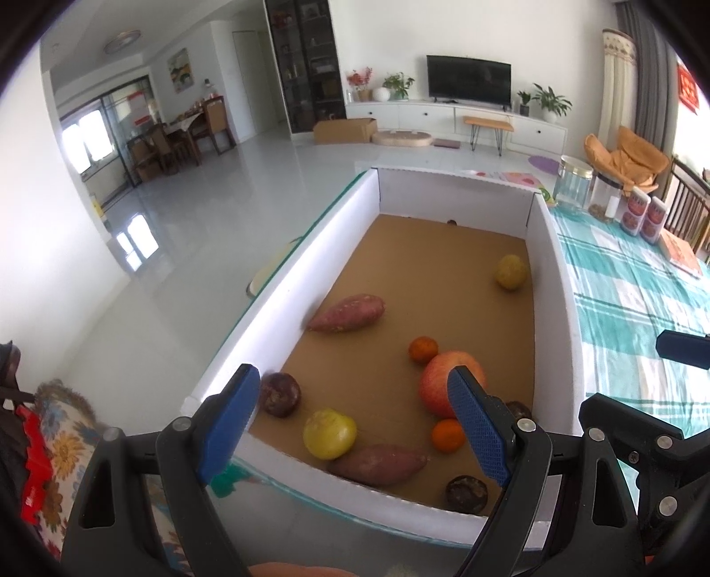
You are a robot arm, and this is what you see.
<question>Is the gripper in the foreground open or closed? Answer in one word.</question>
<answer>Open</answer>
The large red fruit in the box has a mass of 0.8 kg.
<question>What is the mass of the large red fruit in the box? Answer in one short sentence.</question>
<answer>The large red fruit has a mass of 0.8 kg.</answer>
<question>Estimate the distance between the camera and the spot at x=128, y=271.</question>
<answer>1.64 meters</answer>
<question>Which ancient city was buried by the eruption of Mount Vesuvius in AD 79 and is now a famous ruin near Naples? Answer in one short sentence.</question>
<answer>The city was Pompeii.</answer>
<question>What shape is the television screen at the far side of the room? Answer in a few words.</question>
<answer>A wide rectangle</answer>
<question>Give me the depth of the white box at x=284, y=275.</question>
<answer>0.28 meters</answer>
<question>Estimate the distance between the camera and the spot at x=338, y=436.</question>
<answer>0.22 meters</answer>
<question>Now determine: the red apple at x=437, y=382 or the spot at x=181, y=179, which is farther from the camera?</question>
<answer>the spot at x=181, y=179</answer>
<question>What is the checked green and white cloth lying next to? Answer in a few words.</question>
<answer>The white-sided box</answer>
